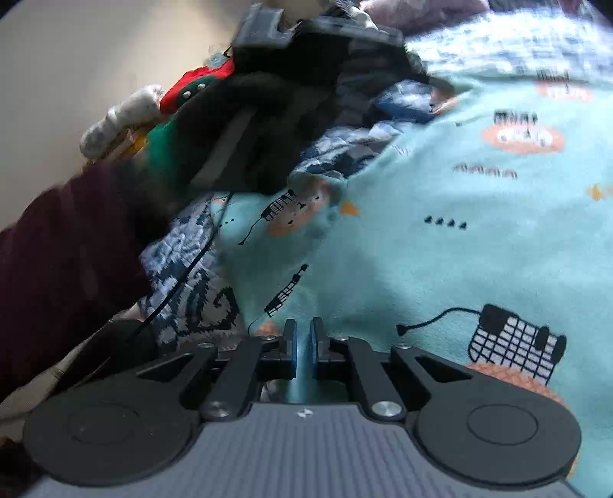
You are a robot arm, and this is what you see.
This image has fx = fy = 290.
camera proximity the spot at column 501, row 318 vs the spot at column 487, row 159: the spot at column 501, row 318
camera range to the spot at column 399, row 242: 14.8 cm
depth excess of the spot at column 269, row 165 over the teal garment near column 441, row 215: 4.4 cm
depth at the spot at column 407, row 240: 14.6 cm
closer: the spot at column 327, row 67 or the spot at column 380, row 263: the spot at column 380, row 263
